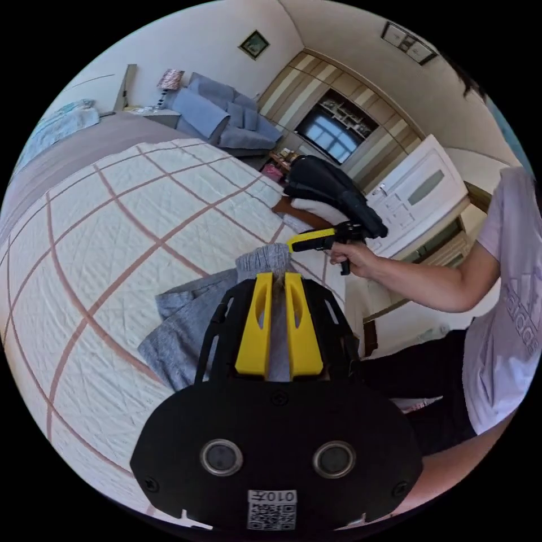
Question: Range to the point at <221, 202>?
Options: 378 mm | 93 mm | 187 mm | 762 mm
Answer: 378 mm

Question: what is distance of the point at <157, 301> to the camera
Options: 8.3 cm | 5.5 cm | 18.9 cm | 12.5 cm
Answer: 18.9 cm

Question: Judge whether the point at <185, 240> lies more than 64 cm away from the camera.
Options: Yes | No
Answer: No

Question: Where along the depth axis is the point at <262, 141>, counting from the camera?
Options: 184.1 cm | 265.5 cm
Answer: 184.1 cm

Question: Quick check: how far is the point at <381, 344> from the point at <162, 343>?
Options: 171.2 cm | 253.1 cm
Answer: 171.2 cm

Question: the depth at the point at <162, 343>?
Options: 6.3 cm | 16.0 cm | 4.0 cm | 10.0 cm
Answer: 16.0 cm

